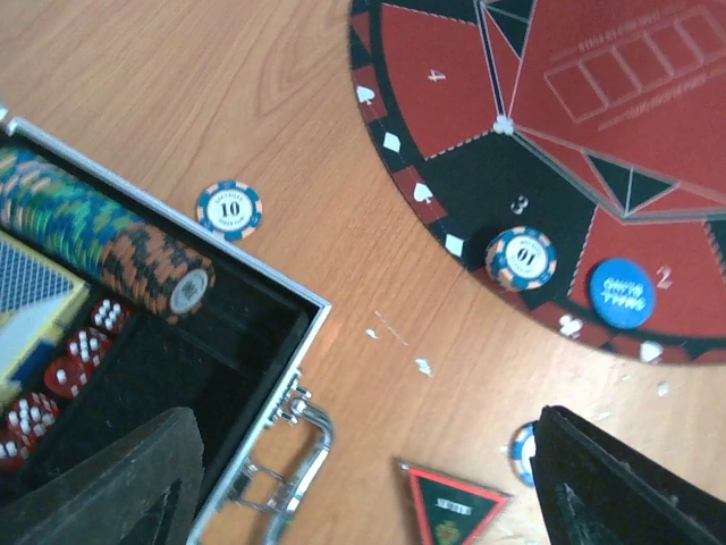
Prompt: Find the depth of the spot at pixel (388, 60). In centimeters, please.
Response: 33 cm

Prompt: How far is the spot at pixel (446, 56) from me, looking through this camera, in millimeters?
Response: 336 mm

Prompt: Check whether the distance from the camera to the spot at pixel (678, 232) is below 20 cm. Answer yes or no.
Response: No

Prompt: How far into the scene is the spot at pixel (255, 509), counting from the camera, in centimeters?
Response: 24 cm

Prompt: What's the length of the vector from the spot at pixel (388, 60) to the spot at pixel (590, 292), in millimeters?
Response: 219 mm

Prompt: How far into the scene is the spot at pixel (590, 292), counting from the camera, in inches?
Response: 12 in

